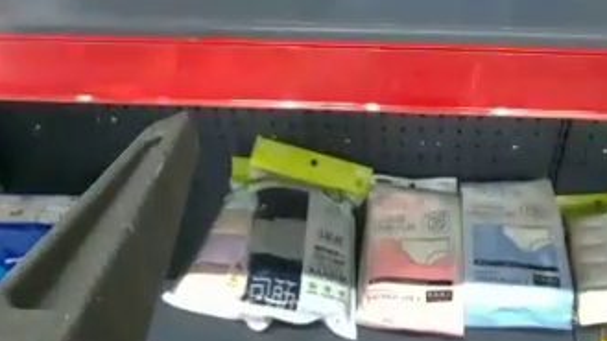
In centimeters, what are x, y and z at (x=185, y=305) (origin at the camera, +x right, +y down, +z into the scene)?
(-13.1, 15.1, 71.1)

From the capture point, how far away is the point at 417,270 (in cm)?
67.5

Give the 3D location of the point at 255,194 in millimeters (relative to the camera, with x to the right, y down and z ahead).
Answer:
(-56, 28, 741)

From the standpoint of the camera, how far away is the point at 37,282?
0.088 metres

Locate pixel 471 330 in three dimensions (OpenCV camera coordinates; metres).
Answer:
(0.182, 0.175, 0.652)

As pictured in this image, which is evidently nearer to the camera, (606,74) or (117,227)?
(117,227)

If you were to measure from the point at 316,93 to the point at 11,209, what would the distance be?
456mm

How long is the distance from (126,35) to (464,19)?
194 millimetres

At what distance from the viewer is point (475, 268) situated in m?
0.662

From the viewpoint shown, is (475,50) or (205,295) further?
(205,295)

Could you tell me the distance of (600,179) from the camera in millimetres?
734

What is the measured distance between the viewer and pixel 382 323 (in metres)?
0.656

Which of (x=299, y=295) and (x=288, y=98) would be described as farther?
(x=299, y=295)

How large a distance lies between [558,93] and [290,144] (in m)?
0.500

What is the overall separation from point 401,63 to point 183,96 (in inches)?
5.08

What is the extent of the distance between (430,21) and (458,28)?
0.68 inches

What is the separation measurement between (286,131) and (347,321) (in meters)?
0.255

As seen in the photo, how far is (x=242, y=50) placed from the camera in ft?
1.145

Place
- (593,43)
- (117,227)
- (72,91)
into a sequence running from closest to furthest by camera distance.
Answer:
(117,227)
(593,43)
(72,91)

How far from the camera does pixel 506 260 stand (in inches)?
26.09

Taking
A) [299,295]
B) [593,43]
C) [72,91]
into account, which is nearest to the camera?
[593,43]

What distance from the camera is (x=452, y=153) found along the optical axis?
0.756 metres

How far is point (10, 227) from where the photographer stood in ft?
2.191
